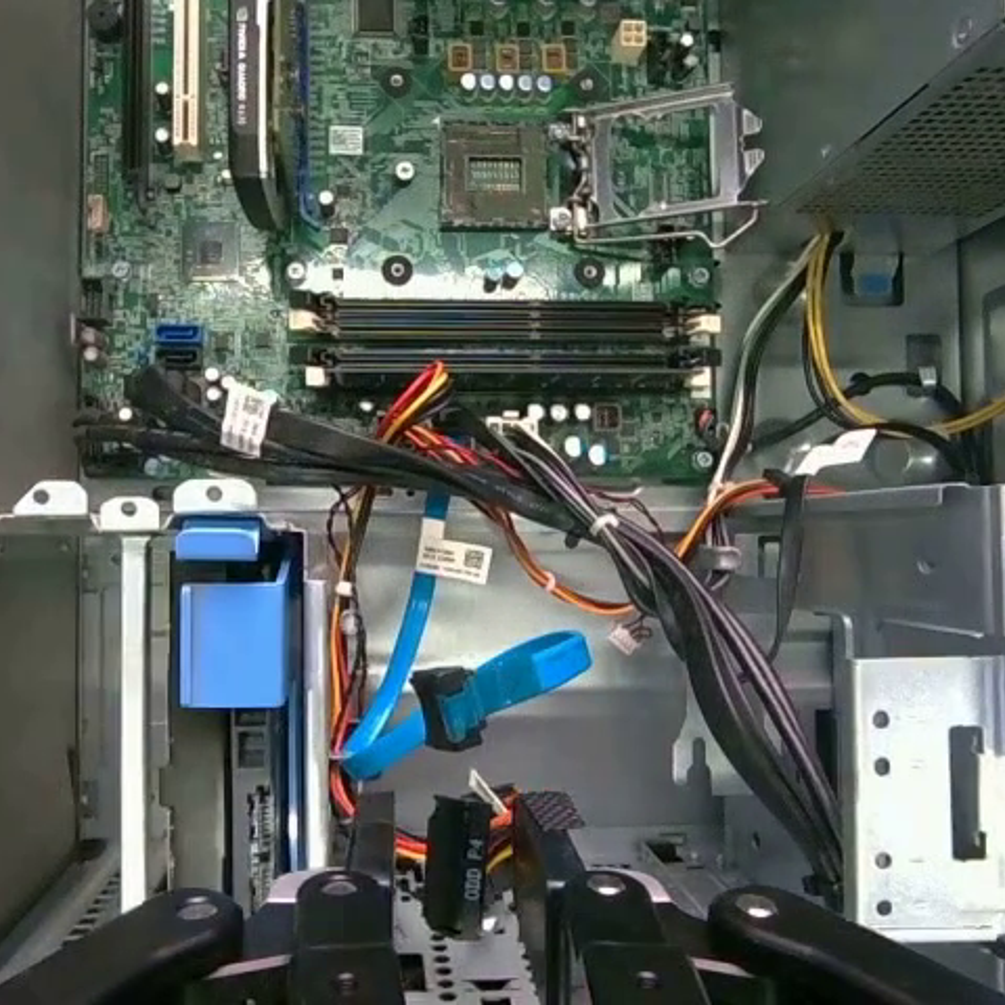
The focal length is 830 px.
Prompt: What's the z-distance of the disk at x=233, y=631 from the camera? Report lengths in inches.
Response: About 6.9 inches.

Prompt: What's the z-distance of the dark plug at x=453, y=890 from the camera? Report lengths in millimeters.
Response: About 153 millimeters.

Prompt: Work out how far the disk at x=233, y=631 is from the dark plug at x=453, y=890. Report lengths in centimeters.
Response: About 6.7 centimeters.

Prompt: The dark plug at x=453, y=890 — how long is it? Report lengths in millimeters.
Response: About 25 millimeters.

